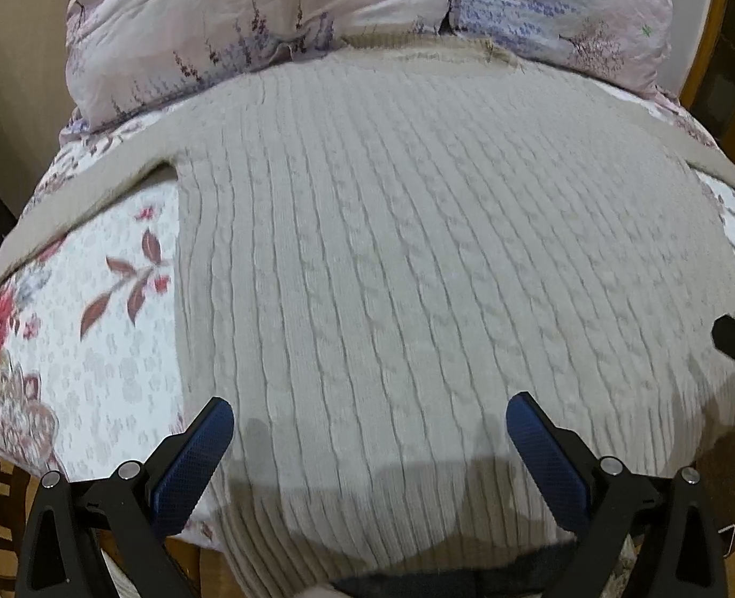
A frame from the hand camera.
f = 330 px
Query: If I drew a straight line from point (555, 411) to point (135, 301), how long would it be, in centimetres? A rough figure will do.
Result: Around 23 centimetres.
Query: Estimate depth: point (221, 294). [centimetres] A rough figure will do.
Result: Point (221, 294) sits about 16 centimetres away.
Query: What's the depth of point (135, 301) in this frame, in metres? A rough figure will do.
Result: About 0.16 metres.
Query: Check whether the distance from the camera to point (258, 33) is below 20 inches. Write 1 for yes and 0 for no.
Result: 1
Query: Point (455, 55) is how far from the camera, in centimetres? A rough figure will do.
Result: About 31 centimetres.
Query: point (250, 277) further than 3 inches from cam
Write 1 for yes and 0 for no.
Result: 1
